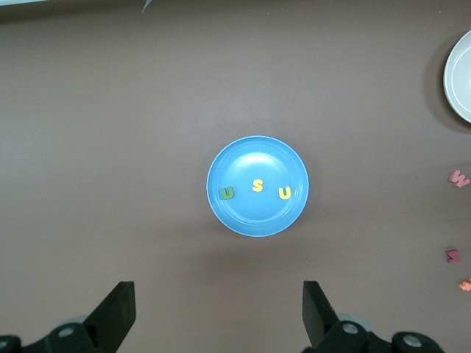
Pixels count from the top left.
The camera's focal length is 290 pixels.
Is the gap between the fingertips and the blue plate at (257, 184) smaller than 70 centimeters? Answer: Yes
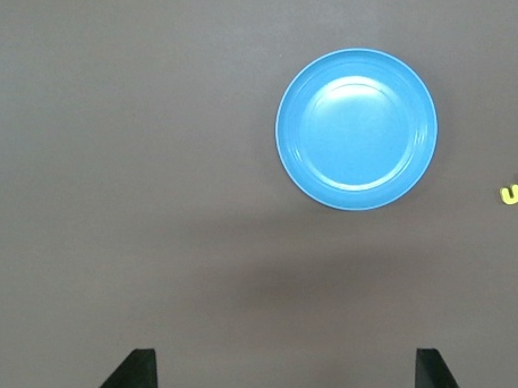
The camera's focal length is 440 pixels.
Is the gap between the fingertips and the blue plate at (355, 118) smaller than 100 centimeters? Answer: Yes
